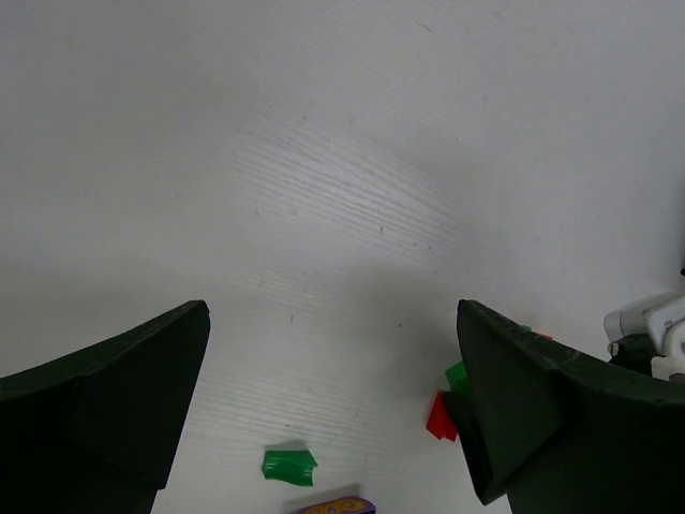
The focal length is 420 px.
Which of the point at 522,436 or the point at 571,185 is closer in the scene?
the point at 522,436

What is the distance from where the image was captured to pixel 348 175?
28.7 centimetres

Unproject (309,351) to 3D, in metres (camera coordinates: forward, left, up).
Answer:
(0.289, 0.023, -0.065)

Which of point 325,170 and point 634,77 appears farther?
point 634,77

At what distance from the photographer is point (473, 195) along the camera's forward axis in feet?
1.08

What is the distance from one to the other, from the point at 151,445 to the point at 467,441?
248mm

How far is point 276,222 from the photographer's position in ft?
0.89

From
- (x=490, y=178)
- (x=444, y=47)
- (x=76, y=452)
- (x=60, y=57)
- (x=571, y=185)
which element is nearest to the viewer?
(x=76, y=452)

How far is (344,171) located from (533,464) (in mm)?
224

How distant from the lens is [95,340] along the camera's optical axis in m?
0.24

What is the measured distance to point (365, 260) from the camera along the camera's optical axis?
0.30 metres

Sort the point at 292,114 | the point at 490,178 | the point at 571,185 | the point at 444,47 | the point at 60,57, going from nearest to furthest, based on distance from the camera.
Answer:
the point at 60,57
the point at 292,114
the point at 444,47
the point at 490,178
the point at 571,185

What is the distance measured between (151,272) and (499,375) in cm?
20.5

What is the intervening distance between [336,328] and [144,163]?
0.524 feet

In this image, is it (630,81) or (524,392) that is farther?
(630,81)

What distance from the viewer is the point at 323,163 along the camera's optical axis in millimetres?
279

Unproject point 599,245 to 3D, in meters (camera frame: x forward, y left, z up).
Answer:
(0.391, -0.243, 0.011)

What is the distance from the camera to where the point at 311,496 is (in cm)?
30.1

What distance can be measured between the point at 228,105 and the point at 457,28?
0.18 m

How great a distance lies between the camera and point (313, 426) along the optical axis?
296 mm

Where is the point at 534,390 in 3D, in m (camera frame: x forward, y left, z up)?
(0.089, -0.041, -0.029)

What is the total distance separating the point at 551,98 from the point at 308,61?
0.702 ft

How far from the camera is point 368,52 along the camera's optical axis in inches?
11.13
